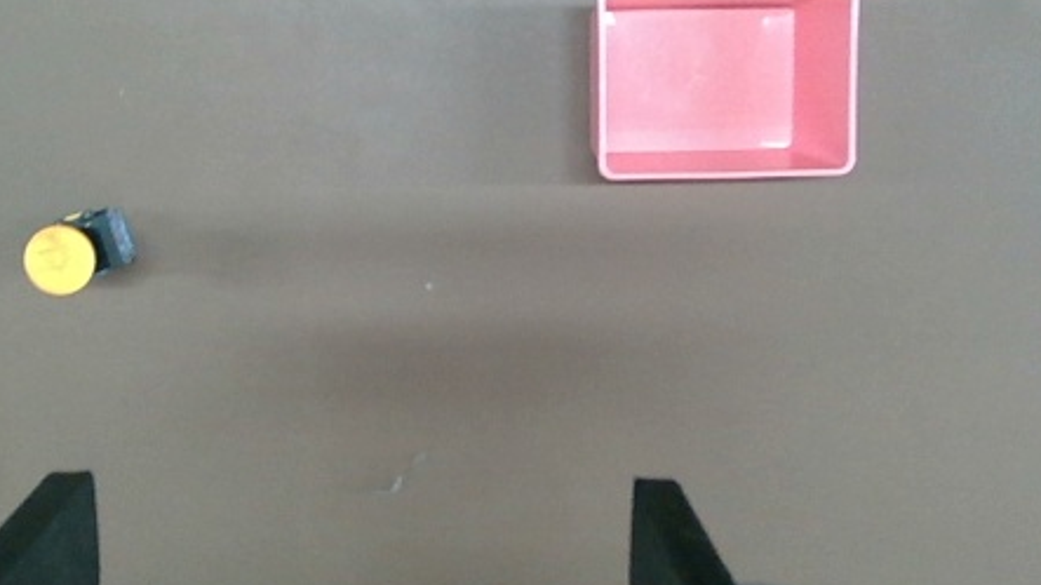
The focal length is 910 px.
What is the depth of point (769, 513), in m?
0.60
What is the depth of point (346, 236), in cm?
57.9
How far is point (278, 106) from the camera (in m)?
0.57
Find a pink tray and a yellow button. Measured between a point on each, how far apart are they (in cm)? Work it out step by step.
Pink tray: at (722, 74), depth: about 57.1 cm
Yellow button: at (59, 254), depth: about 48.4 cm
Offset in the image plane: about 39.5 cm
Depth offset = 57.1 - 48.4 = 8.7 cm
Total distance = sqrt(offset in the image plane^2 + depth offset^2) = sqrt(39.5^2 + 8.7^2) = 40.4 cm
